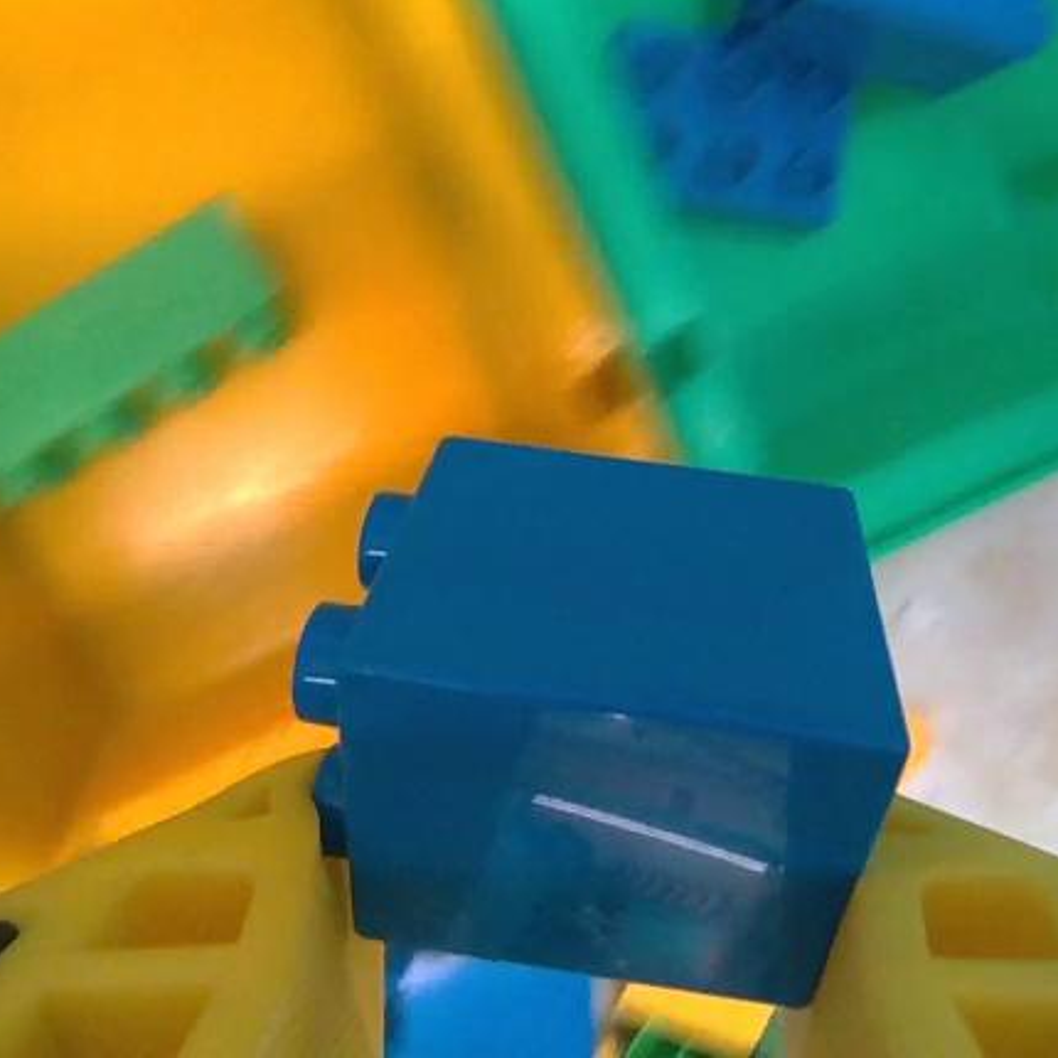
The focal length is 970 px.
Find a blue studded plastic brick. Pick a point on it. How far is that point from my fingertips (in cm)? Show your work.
Where the fingertips would meet: pixel (582, 828), depth ≈ 9.4 cm
Blue studded plastic brick: pixel (616, 690), depth ≈ 6.4 cm
Ahead = object depth - fingertip depth = 6.4 - 9.4 = -3.0 cm
Right of the fingertips ≈ 0.2 cm
Down from the fingertips ≈ -2.0 cm
Distance = √(ahead² + right² + down²) = √((-3.0)² + 0.2² + (-2.0)²) = 3.6 cm
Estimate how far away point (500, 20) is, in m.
0.123
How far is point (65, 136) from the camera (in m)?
0.184
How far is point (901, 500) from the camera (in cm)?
17.8
